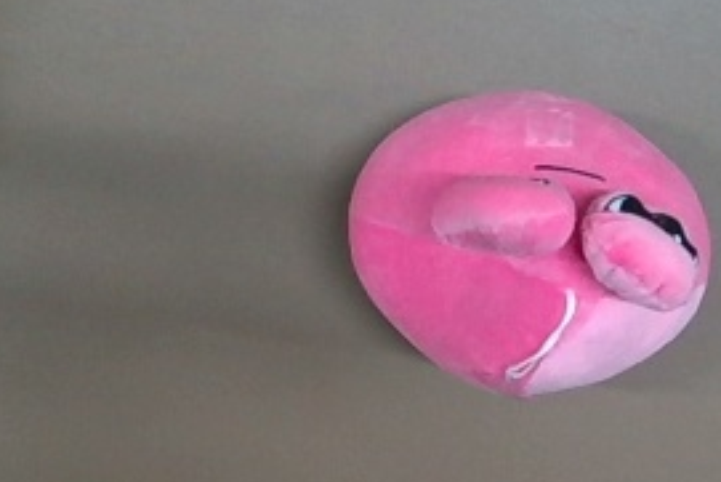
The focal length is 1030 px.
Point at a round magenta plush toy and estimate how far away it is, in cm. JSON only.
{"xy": [530, 241], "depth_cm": 42.5}
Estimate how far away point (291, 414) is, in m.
0.646
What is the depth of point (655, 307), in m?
0.438
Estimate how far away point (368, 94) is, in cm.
59.3
